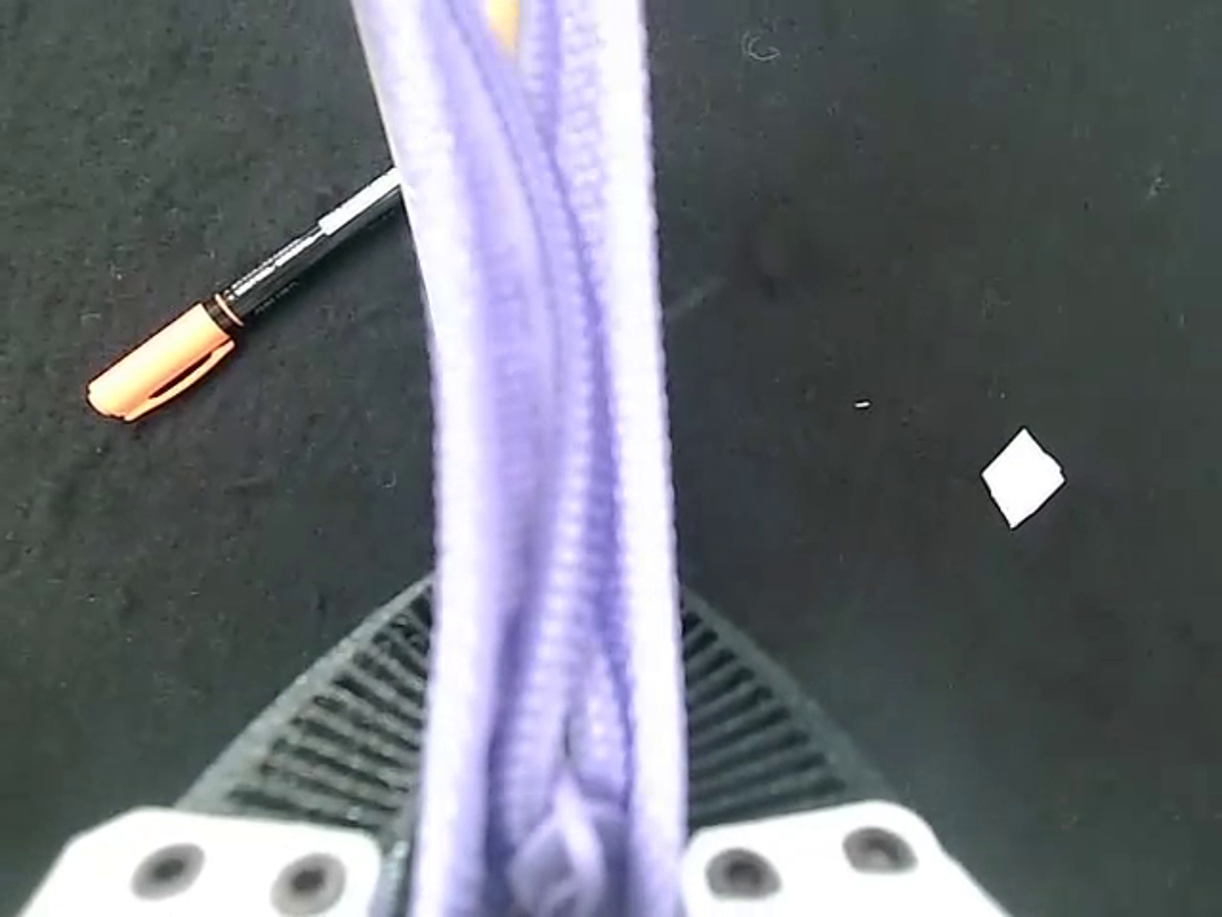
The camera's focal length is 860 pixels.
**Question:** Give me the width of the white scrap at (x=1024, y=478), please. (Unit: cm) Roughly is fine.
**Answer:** 2

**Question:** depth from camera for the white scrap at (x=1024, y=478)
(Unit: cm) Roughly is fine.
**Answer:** 26

